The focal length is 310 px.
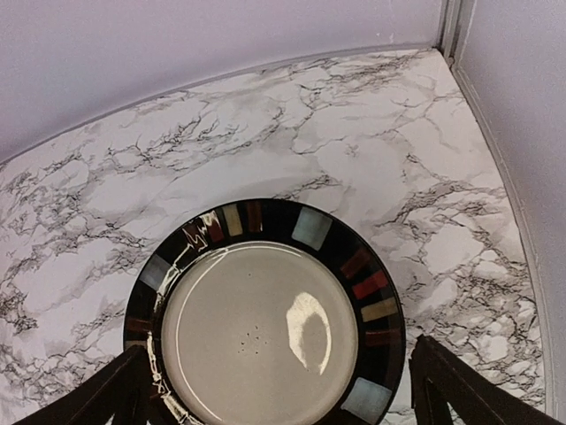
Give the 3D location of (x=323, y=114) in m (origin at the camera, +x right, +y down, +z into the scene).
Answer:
(0.052, -0.104, 0.319)

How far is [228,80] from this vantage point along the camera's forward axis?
1.236ft

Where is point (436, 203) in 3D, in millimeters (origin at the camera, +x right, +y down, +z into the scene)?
(147, -7, 253)

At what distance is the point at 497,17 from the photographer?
0.723 ft

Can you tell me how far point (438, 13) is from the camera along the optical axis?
0.304m

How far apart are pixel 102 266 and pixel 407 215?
32.4cm

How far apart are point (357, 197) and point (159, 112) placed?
286 millimetres

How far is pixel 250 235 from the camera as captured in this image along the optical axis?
0.249m

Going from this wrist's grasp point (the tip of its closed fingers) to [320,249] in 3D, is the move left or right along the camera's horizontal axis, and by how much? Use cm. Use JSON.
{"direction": "right", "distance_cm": 3.3}

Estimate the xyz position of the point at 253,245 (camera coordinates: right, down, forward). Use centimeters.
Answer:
(-1.8, 2.9, 24.7)

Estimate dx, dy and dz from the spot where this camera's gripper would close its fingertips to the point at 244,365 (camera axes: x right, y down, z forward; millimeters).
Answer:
(-25, 67, 119)

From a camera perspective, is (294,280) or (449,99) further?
(449,99)

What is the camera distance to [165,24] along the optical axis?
12.42 inches

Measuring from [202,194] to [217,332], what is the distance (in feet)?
0.472

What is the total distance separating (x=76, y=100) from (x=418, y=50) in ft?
1.702

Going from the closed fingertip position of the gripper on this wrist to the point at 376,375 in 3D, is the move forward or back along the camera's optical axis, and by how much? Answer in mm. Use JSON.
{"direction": "forward", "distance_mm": 85}

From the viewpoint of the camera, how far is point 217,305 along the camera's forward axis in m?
0.236

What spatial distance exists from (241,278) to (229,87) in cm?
25.1

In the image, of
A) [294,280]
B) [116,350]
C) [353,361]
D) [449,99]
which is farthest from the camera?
[449,99]

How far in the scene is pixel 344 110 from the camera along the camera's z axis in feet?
1.036

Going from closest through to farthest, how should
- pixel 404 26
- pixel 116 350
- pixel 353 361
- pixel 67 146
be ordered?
pixel 353 361, pixel 116 350, pixel 404 26, pixel 67 146

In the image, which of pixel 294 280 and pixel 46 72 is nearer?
pixel 294 280

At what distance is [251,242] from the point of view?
0.812 feet

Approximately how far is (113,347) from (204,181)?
0.203m

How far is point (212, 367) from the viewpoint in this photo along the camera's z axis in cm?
21.6

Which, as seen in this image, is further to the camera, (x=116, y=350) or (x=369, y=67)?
(x=369, y=67)

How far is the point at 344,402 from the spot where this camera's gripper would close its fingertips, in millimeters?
127
